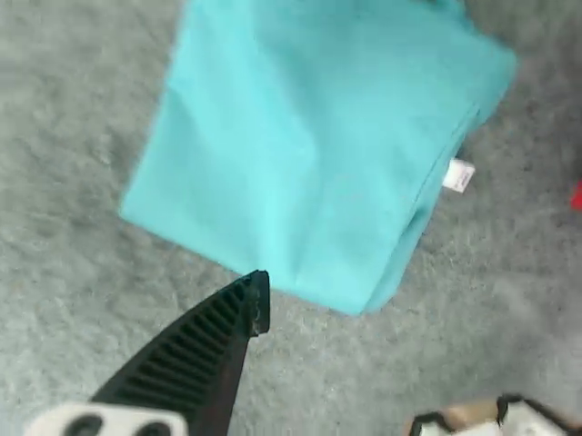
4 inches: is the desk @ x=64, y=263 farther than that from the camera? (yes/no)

yes

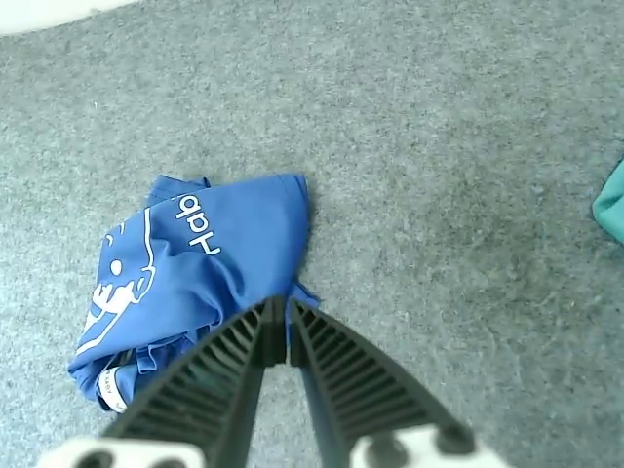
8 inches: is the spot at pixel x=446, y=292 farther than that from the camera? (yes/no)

yes

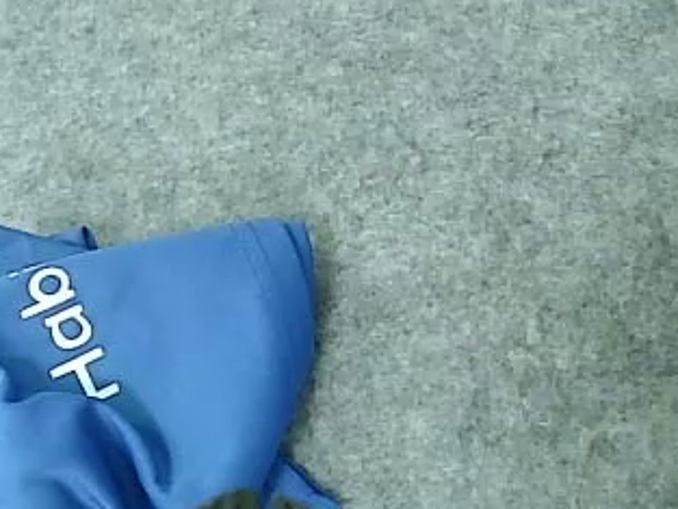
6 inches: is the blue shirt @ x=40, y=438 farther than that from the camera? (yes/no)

yes

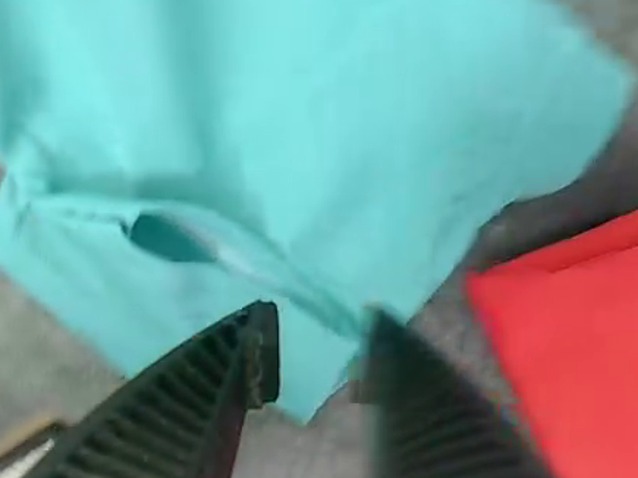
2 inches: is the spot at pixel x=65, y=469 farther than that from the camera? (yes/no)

yes

